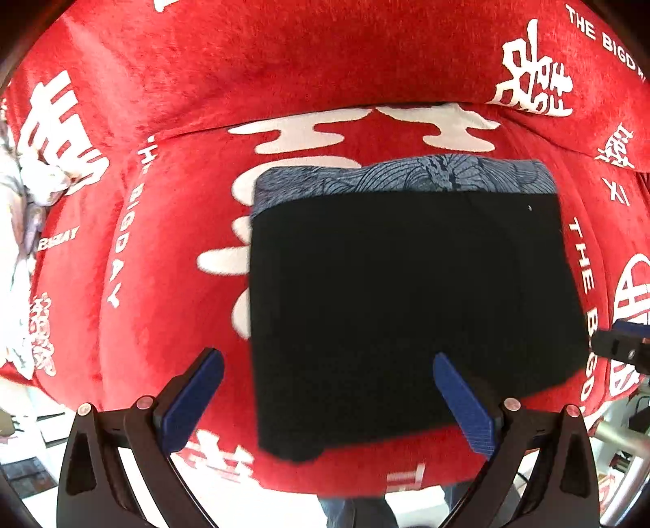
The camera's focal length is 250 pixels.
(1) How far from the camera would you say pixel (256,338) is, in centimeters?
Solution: 15.5cm.
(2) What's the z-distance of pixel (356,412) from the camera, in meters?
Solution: 0.134m.
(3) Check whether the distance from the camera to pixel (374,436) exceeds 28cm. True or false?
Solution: False.
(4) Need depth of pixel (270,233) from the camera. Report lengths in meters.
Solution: 0.160m.
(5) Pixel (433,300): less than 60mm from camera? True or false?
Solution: False.
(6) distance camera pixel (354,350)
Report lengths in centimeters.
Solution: 14.1cm.
